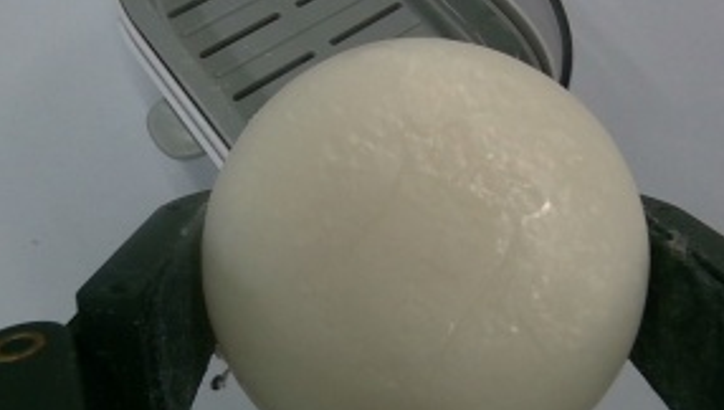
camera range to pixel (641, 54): 17.5 cm
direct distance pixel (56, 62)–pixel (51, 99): 1.5 cm
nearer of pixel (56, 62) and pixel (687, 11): pixel (687, 11)
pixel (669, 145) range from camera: 16.7 cm
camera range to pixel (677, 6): 17.8 cm
